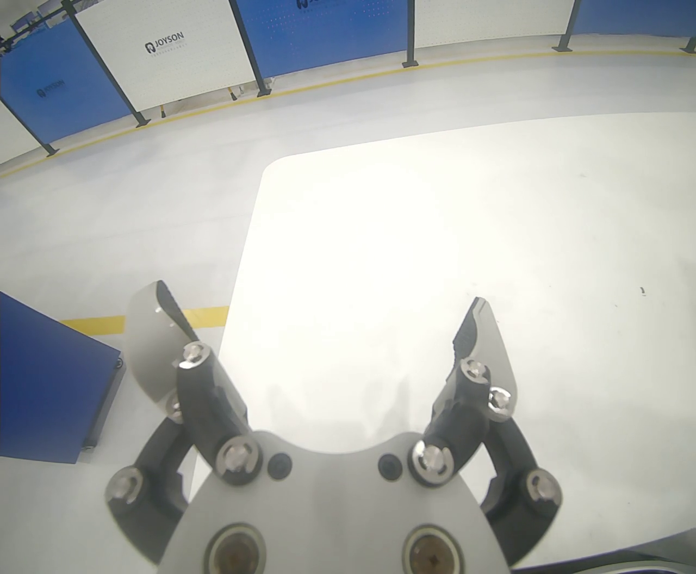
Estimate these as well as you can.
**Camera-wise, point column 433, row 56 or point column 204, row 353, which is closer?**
Point column 204, row 353.

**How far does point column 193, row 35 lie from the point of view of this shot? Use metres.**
2.38 m.

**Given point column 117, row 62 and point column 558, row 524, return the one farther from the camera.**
Point column 117, row 62.

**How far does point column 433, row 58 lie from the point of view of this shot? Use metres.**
2.44 m.

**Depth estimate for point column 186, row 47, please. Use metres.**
2.48 m.

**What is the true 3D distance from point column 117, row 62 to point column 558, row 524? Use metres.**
4.37 m.

